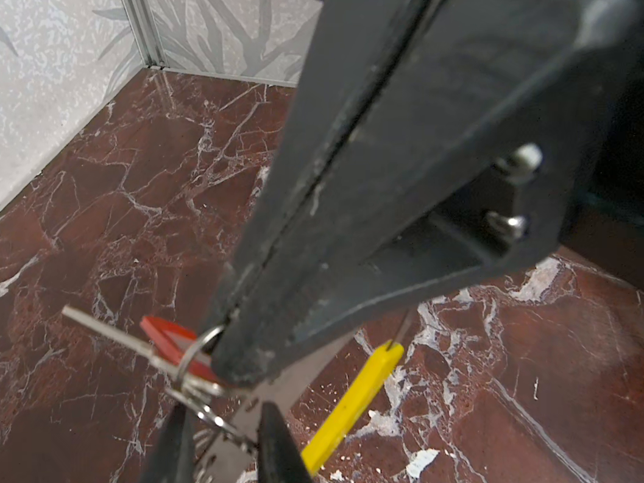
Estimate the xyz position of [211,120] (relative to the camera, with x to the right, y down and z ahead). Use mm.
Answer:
(-164, -168, 578)

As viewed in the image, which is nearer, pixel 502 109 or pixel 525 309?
pixel 502 109

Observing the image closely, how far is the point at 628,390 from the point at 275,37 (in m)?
0.576

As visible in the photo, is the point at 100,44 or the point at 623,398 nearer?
the point at 623,398

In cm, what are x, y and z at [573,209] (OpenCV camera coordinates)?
(5.0, -0.7, 9.9)

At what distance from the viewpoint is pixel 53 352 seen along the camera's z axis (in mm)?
374

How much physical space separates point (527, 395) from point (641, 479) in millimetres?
68

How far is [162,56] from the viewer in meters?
0.722

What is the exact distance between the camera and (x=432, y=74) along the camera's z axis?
64 millimetres

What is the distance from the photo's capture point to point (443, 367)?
0.381 m

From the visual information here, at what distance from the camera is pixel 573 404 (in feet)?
1.211

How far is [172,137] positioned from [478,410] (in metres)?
0.462

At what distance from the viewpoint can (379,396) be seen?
0.365 metres

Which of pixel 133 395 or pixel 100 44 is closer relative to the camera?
pixel 133 395

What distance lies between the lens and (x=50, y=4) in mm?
506

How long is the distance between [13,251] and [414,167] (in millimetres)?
548

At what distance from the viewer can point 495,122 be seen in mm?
61

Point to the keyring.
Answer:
[198, 348]
